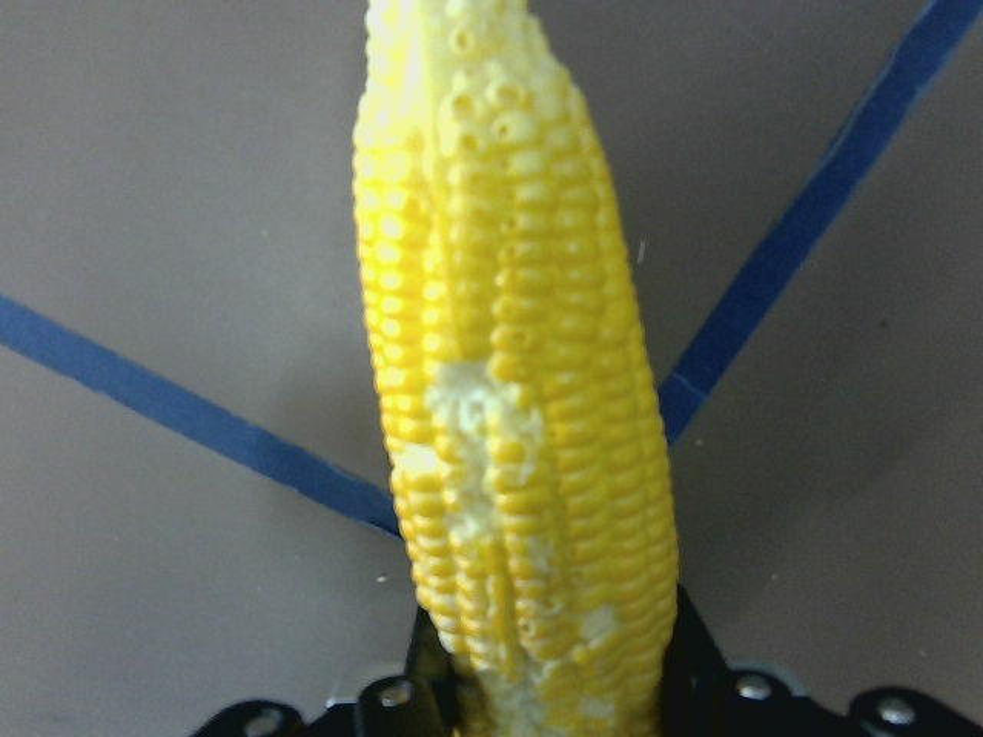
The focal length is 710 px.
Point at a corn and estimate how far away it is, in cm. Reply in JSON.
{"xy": [524, 429], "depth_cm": 11.4}
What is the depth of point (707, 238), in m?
0.156
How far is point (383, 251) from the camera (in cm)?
11.3
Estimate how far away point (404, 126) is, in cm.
10.6
